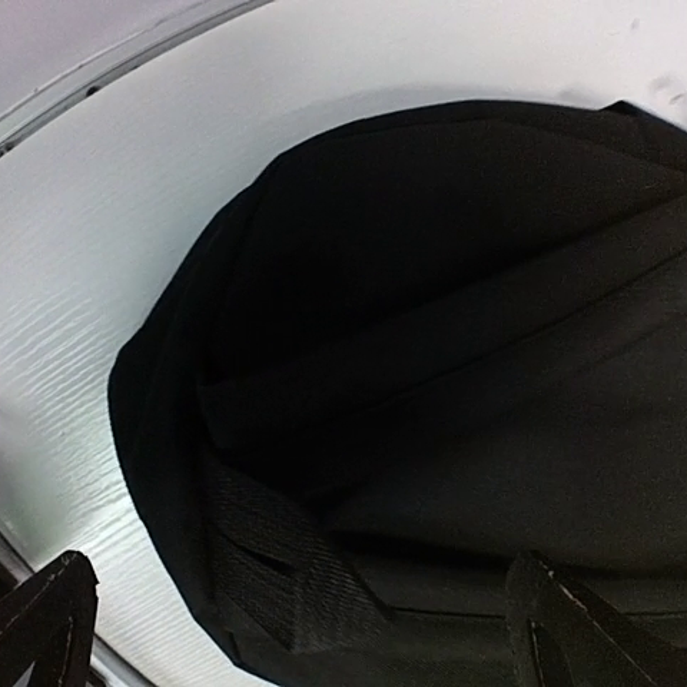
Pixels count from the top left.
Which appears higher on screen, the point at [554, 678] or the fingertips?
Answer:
The fingertips are higher in the image.
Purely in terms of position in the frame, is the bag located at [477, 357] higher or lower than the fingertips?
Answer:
The bag located at [477, 357] is higher in the frame.
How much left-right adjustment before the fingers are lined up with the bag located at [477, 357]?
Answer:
Just about 66 mm to the right.
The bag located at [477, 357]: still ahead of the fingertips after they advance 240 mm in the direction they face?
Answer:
no
